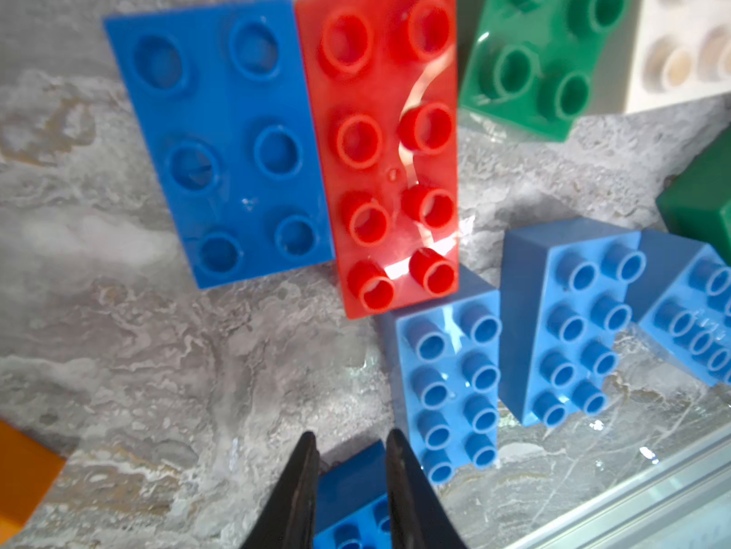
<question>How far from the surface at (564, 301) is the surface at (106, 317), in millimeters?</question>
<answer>Best guess: 133 mm.</answer>
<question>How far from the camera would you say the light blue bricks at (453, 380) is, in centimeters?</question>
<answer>The depth is 9.6 cm.</answer>
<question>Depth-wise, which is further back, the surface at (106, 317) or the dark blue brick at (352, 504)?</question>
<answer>The farther one is the dark blue brick at (352, 504).</answer>
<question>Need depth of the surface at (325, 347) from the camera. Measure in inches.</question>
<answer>About 4.1 in from the camera.</answer>
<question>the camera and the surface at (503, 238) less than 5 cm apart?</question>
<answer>no</answer>
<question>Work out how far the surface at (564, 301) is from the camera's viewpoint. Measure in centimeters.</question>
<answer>The camera is 9.7 cm from the surface at (564, 301).</answer>
